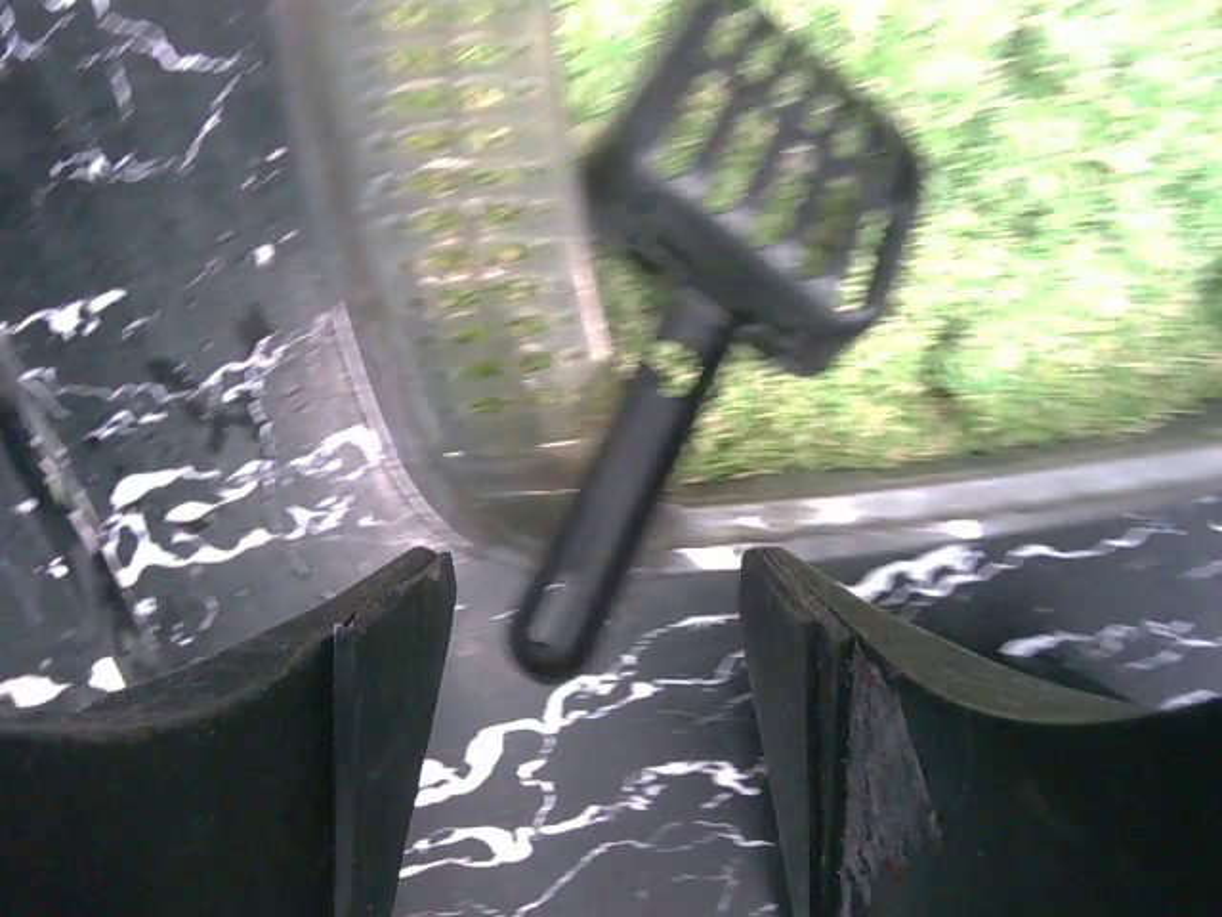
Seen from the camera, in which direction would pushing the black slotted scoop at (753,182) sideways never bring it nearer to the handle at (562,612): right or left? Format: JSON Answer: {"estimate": "right"}
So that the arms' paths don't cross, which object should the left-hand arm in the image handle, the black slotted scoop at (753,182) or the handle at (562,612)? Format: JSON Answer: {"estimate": "the handle"}
